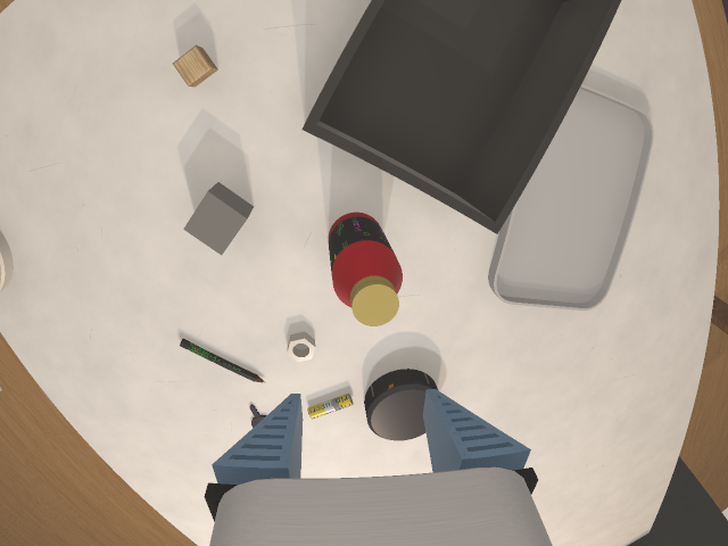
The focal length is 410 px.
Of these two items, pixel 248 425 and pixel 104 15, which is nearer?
pixel 104 15

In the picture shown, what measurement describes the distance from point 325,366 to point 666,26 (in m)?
0.542

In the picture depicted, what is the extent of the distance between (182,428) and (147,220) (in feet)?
0.862

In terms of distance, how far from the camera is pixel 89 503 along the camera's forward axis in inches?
55.27

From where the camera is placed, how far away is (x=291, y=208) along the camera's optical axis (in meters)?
0.356

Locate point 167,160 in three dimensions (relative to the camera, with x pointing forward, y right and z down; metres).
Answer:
(0.324, -0.171, -0.099)

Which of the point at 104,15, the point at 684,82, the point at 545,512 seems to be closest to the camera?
the point at 104,15

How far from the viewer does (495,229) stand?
0.954 feet

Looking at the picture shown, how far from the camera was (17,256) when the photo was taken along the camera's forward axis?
1.095ft

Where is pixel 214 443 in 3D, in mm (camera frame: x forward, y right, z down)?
(460, -184, 213)

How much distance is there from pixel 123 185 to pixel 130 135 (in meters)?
0.047

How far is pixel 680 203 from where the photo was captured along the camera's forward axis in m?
0.401

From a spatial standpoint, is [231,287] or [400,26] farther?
[231,287]

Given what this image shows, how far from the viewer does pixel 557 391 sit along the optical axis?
0.491 m

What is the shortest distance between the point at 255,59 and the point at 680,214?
509 mm

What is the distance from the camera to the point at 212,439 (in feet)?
1.500

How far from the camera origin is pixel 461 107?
33.3 cm
